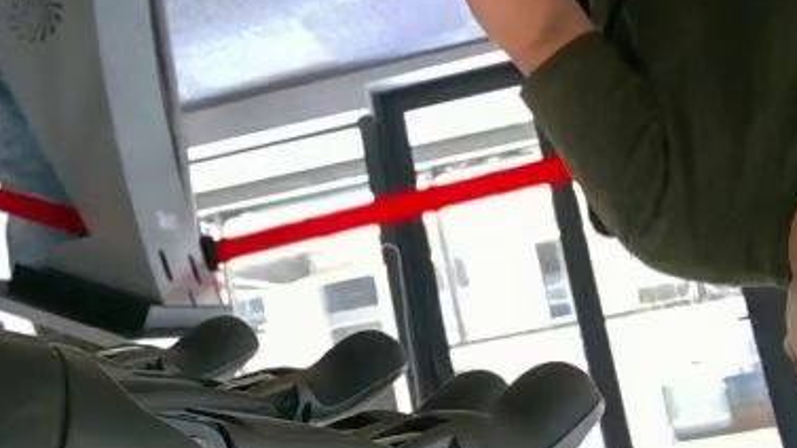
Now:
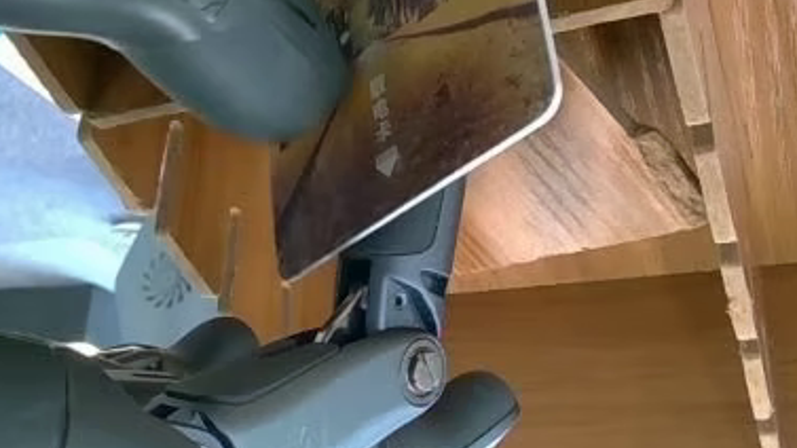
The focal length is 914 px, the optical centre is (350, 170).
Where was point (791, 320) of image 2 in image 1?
out of view
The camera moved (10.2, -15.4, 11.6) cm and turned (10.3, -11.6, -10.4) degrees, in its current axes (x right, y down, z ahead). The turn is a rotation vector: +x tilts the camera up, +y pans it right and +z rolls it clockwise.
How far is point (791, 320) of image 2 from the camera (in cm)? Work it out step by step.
In image 1: out of view, so can't triangulate
Depth by eye ≈ 19.3 cm
